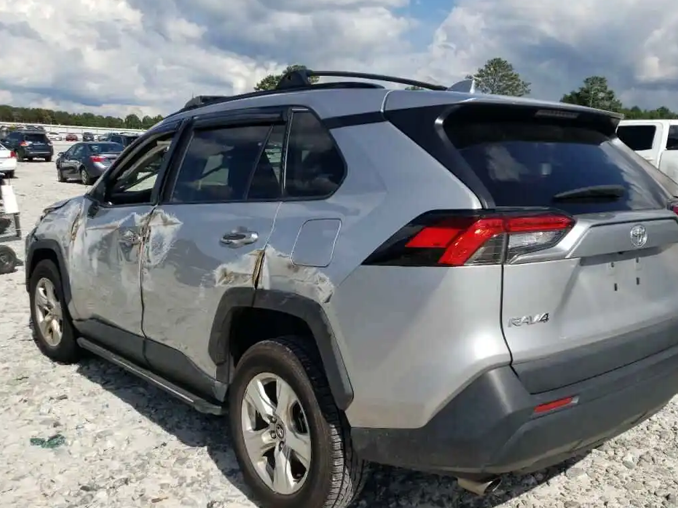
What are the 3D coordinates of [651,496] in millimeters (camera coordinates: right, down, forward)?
(1523, 1183, 3026)

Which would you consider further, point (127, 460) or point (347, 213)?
point (127, 460)

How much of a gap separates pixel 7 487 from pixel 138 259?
1.33 meters

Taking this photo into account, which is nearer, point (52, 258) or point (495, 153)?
point (495, 153)

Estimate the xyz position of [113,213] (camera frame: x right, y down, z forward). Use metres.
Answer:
(-1.41, -0.26, 4.07)

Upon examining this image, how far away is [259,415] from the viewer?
2969 millimetres

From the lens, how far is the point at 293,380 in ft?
8.67

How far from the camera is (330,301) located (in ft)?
8.11

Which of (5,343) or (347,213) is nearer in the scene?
(347,213)

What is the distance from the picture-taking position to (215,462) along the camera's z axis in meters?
3.42

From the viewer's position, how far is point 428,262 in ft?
7.20

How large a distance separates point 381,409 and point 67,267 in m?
3.08

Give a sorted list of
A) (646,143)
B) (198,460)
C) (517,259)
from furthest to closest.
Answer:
(646,143)
(198,460)
(517,259)

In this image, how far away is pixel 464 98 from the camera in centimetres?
250

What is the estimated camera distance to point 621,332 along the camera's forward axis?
2509 mm

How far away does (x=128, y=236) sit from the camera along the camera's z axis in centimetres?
382

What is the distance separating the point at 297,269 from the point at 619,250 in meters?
1.27

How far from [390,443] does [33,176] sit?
30.5 metres

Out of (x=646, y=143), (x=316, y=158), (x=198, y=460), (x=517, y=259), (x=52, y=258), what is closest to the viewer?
(x=517, y=259)

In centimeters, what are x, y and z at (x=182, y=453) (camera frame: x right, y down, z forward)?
(-86, 111, 353)

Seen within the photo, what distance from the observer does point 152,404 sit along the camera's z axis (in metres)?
4.23

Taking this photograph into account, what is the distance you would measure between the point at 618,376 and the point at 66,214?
12.8 ft

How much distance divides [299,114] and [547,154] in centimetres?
113
